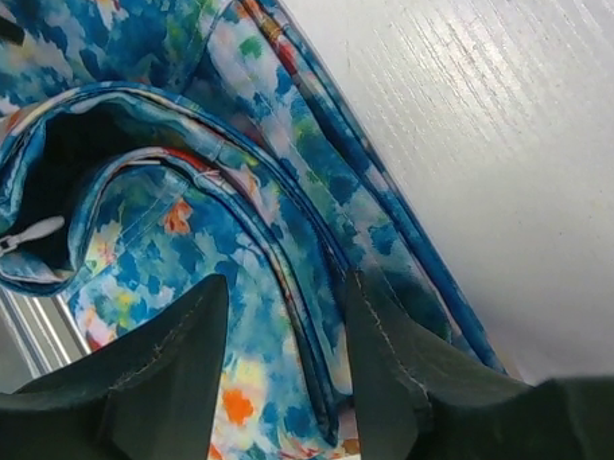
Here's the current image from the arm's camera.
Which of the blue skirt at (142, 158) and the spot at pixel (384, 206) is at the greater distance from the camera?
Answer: The more distant is the blue skirt at (142, 158).
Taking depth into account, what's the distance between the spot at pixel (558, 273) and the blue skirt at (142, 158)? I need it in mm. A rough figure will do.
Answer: My estimate is 124 millimetres.
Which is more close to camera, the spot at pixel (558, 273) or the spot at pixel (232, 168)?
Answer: The spot at pixel (558, 273), it seems.
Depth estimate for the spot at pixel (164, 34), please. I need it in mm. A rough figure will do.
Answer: Approximately 170 millimetres.
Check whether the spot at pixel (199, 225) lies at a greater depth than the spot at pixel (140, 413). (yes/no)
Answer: Yes
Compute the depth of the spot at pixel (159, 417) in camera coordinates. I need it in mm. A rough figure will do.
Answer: That's 79 millimetres.
